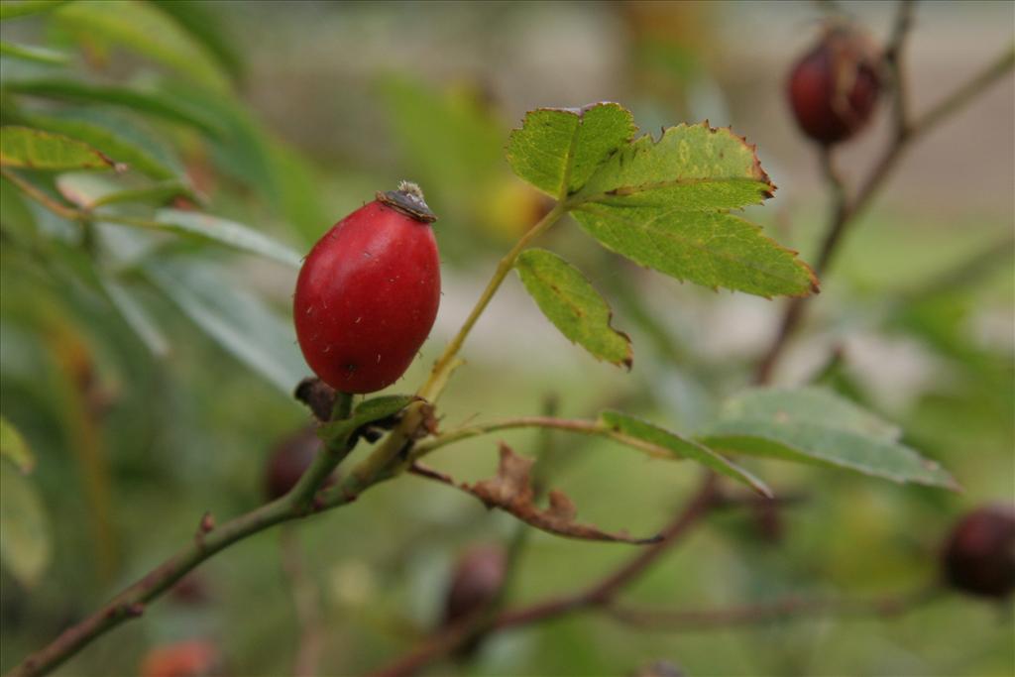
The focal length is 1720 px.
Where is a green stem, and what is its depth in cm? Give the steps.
Position in the image: (538, 424)
Endpoints: (418, 442), (672, 453)
Apparent size = sqrt((672 - 418)^2 + (453 - 442)^2) = 254 px
Real size ≈ 2.8 cm
Depth = focal length * real size / apparent size = 1720 * 2.8 / 254 = 19.0 cm
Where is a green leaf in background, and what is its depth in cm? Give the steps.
Position in the image: (819, 434)
Endpoints: (722, 412), (958, 485)
Apparent size = sqrt((958 - 722)^2 + (485 - 412)^2) = 247 px
Real size ≈ 2.9 cm
Depth = focal length * real size / apparent size = 1720 * 2.9 / 247 = 20.2 cm
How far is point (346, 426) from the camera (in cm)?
17.6
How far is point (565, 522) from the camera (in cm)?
18.3
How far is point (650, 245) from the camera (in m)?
0.182
